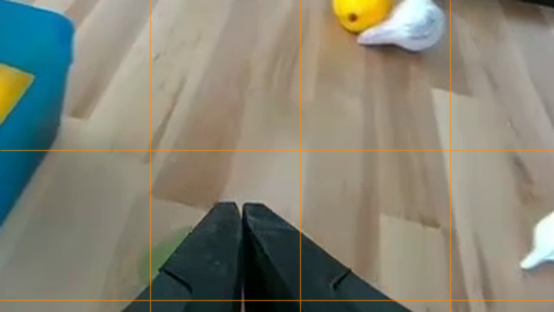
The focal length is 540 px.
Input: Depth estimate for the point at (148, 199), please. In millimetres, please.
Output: 281
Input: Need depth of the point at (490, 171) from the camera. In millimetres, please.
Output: 367
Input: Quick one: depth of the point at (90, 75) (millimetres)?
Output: 343
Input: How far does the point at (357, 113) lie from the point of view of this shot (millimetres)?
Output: 380
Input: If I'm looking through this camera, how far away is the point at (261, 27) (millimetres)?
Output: 433
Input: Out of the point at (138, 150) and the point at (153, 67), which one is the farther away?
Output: point at (153, 67)
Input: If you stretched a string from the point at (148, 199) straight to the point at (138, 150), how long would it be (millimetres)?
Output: 38
